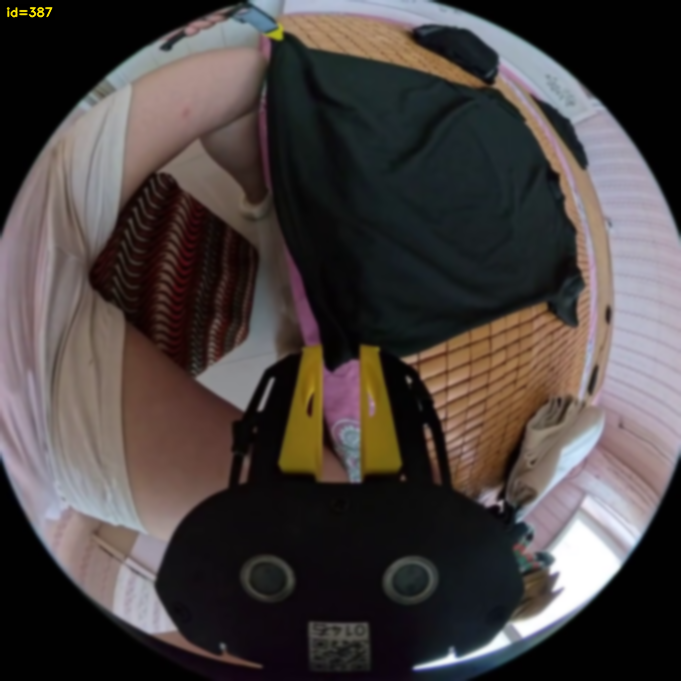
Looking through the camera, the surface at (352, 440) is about 369 mm away.
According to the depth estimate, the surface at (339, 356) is 274 mm from the camera.
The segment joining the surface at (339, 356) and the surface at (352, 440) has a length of 198 mm.
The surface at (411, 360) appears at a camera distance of 311 mm.
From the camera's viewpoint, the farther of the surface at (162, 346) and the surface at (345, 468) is the surface at (345, 468).
